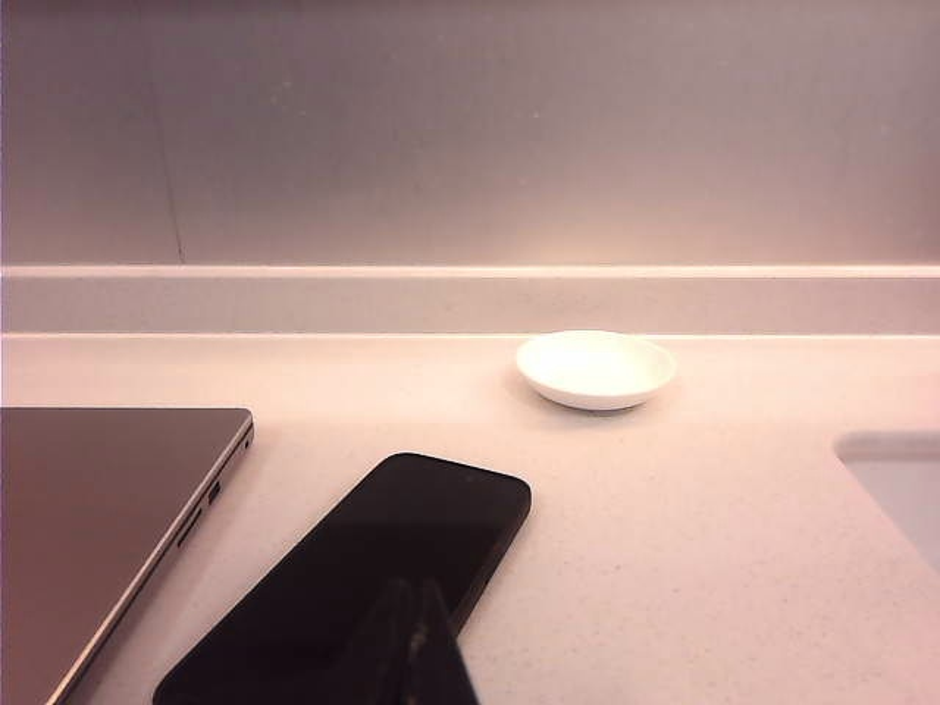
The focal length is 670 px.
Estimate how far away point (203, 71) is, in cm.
47.0
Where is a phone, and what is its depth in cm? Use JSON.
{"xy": [426, 517], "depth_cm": 30.0}
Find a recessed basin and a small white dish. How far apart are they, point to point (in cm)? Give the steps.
Recessed basin: at (896, 466), depth ≈ 36.1 cm
Small white dish: at (598, 370), depth ≈ 45.6 cm
Gap across the image ≈ 15.1 cm
Depth gap = 45.6 − 36.1 = 9.5 cm
Distance = √(gap across the image² + depth gap²) = √(15.1² + 9.5²) = 17.8 cm
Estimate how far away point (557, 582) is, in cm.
27.6
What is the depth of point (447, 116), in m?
0.48
